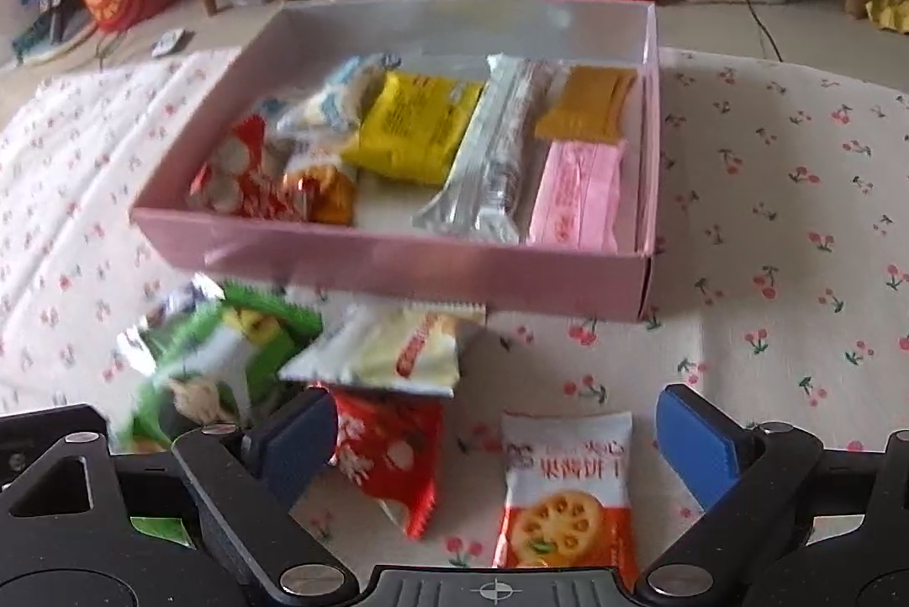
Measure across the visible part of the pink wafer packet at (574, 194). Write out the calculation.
Physical size ≈ 3.6 cm
Edge pixels: (538, 191), (619, 198)
Size in pixels = √((619 − 538)² + (198 − 191)²) = 81 px
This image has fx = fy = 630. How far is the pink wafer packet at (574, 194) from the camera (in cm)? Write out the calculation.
Distance from the camera = focal length × physical size ÷ size in pixels = 630 × 3.6 ÷ 81 = 28.0 cm
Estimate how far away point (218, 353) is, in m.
0.221
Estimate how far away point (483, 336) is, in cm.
26.6
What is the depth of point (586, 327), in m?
0.264
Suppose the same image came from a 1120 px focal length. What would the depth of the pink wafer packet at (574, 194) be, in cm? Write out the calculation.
Distance from the camera = focal length × physical size ÷ size in pixels = 1120 × 3.6 ÷ 81 = 49.8 cm
